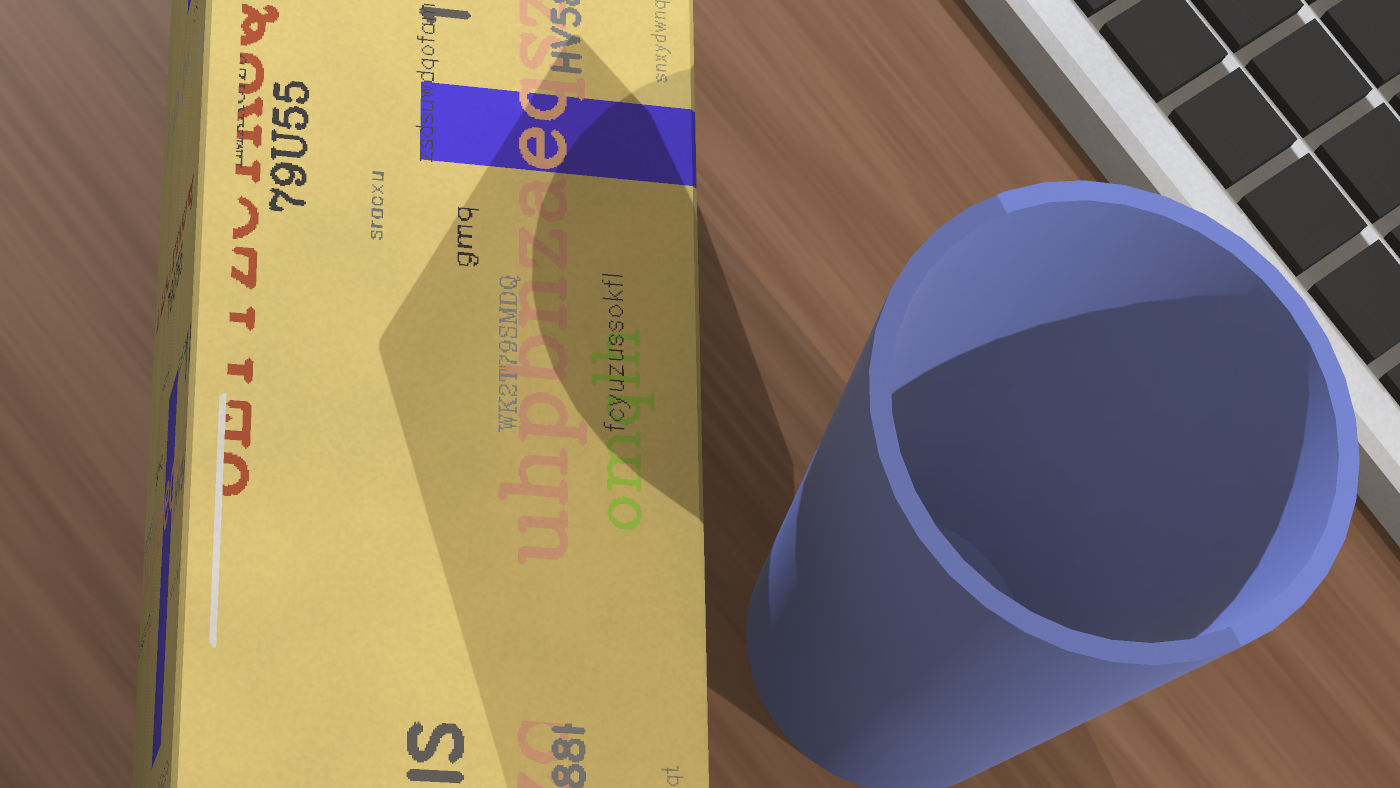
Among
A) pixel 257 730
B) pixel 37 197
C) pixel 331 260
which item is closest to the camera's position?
pixel 257 730

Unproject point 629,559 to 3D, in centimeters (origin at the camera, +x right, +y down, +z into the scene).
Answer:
(-1.0, 2.3, 44.6)

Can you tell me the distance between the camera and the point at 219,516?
43.4 cm

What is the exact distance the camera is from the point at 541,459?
449 millimetres

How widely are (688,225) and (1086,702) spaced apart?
0.293 feet

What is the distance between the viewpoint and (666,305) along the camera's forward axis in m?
0.46

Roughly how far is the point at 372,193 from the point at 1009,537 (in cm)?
12.4

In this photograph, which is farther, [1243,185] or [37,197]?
[1243,185]

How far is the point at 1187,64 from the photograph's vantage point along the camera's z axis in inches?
21.91

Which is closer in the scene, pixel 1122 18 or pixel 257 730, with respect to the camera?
pixel 257 730

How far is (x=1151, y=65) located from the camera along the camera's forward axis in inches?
21.83

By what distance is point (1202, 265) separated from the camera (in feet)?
1.48

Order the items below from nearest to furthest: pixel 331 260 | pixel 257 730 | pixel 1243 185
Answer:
pixel 257 730, pixel 331 260, pixel 1243 185

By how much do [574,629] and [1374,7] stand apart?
0.21 meters

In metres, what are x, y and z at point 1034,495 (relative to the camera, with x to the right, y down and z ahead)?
(0.052, 0.016, 0.507)

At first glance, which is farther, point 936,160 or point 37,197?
point 936,160

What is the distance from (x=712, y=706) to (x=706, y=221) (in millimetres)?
84

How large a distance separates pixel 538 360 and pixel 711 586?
7.5 cm

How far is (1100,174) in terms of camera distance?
0.56 metres

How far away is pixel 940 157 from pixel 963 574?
0.15 m

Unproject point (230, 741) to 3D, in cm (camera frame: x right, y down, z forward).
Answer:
(-6.1, 4.5, 42.2)

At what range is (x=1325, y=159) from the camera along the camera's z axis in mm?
558

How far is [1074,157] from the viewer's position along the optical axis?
564 millimetres
